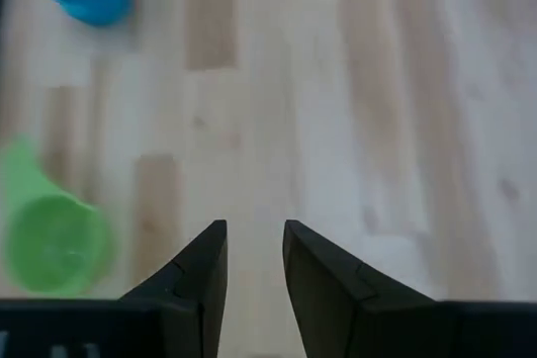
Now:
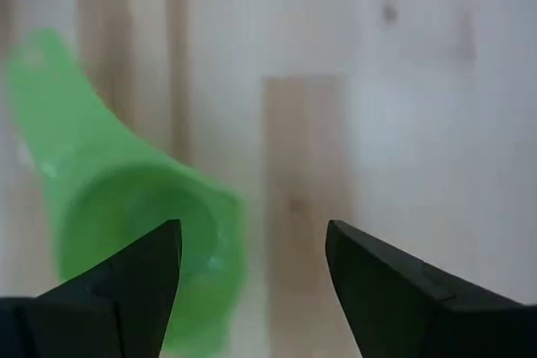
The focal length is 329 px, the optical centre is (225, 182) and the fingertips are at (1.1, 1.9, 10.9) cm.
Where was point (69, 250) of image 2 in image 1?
[11, 255]
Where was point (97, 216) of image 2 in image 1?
[29, 230]
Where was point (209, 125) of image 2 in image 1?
[106, 185]
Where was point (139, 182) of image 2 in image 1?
[56, 212]
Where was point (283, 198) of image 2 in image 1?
[140, 222]
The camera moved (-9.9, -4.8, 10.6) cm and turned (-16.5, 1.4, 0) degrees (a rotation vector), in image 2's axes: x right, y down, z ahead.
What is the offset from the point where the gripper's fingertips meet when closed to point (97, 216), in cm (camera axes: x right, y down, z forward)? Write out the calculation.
Match in image 1: (29, 230)
Lens distortion: small
Corrected for the turn = (29, 230) rotated by (16.5, -1.4, 0) degrees = (18, 135)
Disparity in y = 135 − 216 = -81 px
Pixels from centre = 135 − 182 = -47 px
Depth = (focal length × move down − pixels from centre × move ahead) ÷ disparity = (329 × (-4.8) − (-47) × 10.6) ÷ (-81) = (-1579.2 − (-498.2)) ÷ (-81) = -1081 ÷ (-81) = 13.3 cm
Right of the camera = (x − centre x) × depth ÷ focal length = (97 − 225) × 13.3 ÷ 329 = -5.2 cm
Down from the camera = (y − centre y) × depth ÷ focal length = (216 − 182) × 13.3 ÷ 329 = 1.4 cm
From the fingertips = (right, down, depth) − fingertips = (-5.2, 1.4, 13.3) − (1.1, 1.9, 10.9) = (-6.3, -0.5, 2.4) cm
Between the fingers? no
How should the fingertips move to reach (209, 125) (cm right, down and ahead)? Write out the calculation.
Match in image 1: (106, 185)
Lens distortion: small
Corrected for the turn = (106, 185) rotated by (16.5, -1.4, 0) degrees = (92, 87)
Disparity in x = 92 − 209 = -117 px
Pixels from centre = 92 − 225 = -133 px
Depth = (focal length × move right − pixels from centre × move ahead) ÷ disparity = (329 × (-9.9) − (-133) × 10.6) ÷ (-117) = (-3257.1 − (-1409.8)) ÷ (-117) = -1847.3 ÷ (-117) = 15.8 cm
Right of the camera = (x − centre x) × depth ÷ focal length = (209 − 225) × 15.8 ÷ 329 = -0.8 cm
Down from the camera = (y − centre y) × depth ÷ focal length = (125 − 182) × 15.8 ÷ 329 = -2.7 cm
From the fingertips = (right, down, depth) − fingertips = (-0.8, -2.7, 15.8) − (1.1, 1.9, 10.9) = (-1.9, -4.6, 4.9) cm
Between the fingers? no
